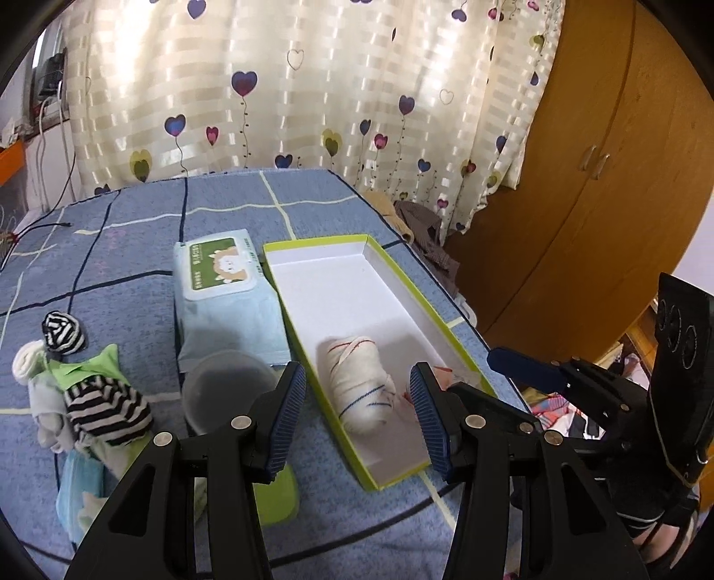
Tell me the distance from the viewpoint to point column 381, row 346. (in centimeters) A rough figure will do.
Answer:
29
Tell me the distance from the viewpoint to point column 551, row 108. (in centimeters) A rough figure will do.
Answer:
57
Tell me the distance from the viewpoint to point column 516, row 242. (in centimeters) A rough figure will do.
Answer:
86
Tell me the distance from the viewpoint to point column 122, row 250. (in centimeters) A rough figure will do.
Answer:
28
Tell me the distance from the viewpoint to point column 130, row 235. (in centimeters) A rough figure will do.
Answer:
31
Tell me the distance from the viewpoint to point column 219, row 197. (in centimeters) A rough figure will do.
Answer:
43
